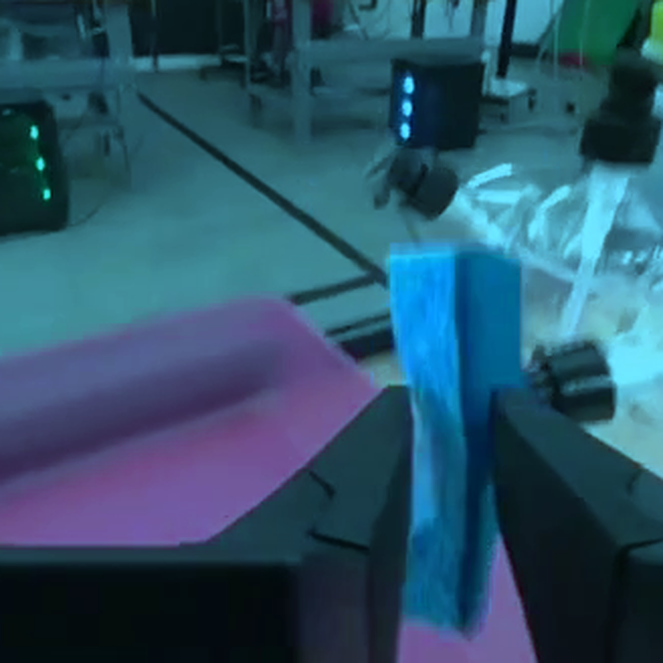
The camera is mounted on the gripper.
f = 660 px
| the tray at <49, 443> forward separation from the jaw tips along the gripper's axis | 16.5 cm |
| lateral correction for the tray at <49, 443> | left: 17.1 cm |
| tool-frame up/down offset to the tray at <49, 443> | down: 10.8 cm |
